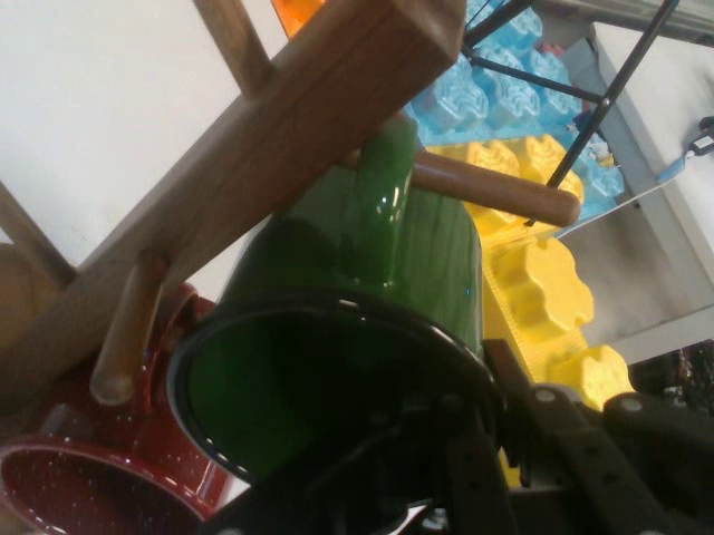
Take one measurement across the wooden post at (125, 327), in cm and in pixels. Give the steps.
True size ≈ 1.0 cm
Edge pixels: (111, 323), (149, 334)
Size in pixels = √((149 - 111)² + (334 - 323)²) = 40 px
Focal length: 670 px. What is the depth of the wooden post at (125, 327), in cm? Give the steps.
Distance from the camera = focal length × true size / size in pixels = 670 × 1.0 / 40 = 16.8 cm
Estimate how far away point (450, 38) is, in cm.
13.6
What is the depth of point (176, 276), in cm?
21.5
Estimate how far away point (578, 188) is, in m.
1.092
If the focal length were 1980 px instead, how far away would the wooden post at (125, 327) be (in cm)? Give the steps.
Distance from the camera = focal length × true size / size in pixels = 1980 × 1.0 / 40 = 49.5 cm
